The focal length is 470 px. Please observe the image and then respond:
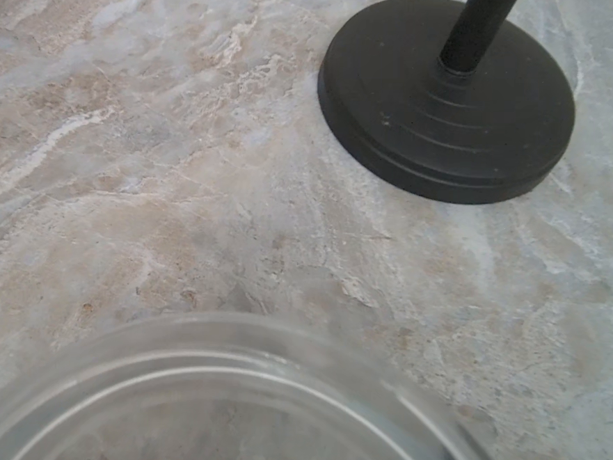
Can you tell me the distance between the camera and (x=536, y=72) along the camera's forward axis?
0.24 m

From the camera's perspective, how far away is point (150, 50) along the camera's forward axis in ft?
0.75

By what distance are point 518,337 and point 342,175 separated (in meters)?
0.09

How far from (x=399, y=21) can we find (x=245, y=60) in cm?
7.7

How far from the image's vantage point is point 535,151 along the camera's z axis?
223 mm

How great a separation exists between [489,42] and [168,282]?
166 mm

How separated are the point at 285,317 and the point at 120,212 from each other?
79 millimetres

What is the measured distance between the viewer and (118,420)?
15.0cm

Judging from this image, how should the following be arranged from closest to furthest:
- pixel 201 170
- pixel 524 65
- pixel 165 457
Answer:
pixel 165 457 < pixel 201 170 < pixel 524 65

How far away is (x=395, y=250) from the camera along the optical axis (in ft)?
0.67

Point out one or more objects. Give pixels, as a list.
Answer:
- open jar [212,353]

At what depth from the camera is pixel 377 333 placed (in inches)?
7.27

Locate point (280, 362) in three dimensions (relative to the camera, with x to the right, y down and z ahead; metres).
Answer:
(-0.011, 0.043, 0.168)

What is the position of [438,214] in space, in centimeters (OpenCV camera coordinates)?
(5.3, -0.6, 21.6)

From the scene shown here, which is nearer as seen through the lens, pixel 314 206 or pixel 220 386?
pixel 220 386

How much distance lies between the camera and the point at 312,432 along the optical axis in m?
0.16

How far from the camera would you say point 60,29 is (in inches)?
8.87

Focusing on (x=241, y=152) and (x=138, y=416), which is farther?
(x=241, y=152)
